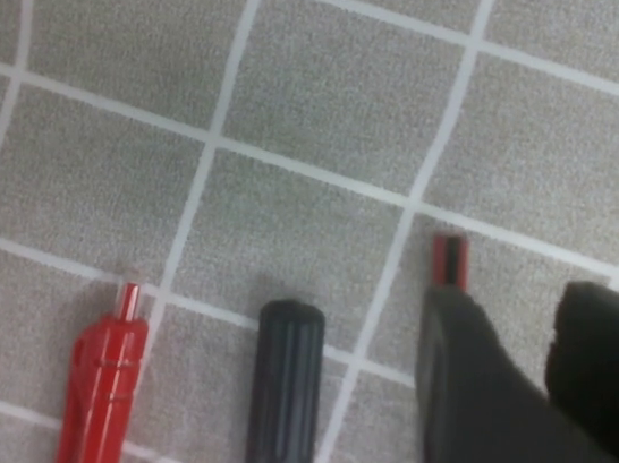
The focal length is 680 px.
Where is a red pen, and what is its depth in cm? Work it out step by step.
Location: (109, 349)
Endpoints: (71, 367), (136, 381)
Span in pixels = √((136 − 71)² + (381 − 367)²) = 66 px
Real span ≈ 1.6 cm
Distance = focal length × real span / span in pixels = 680 × 1.6 / 66 = 16.5 cm
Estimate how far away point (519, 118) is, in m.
0.156
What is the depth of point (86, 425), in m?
0.163
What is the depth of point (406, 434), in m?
0.165
